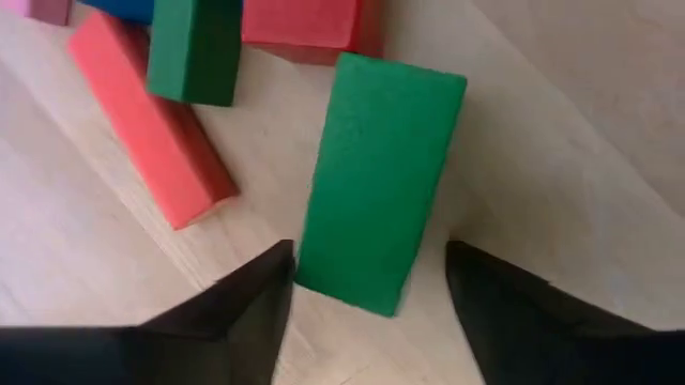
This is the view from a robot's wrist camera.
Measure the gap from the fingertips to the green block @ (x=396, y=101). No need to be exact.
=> The separation between the fingertips and the green block @ (x=396, y=101) measures 0.05 metres.
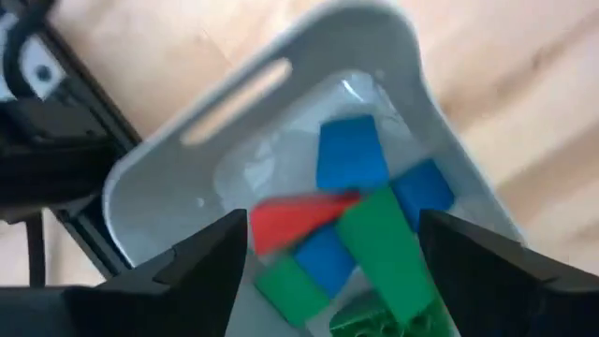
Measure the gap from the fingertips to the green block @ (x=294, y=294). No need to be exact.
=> The separation between the fingertips and the green block @ (x=294, y=294) measures 0.09 metres.
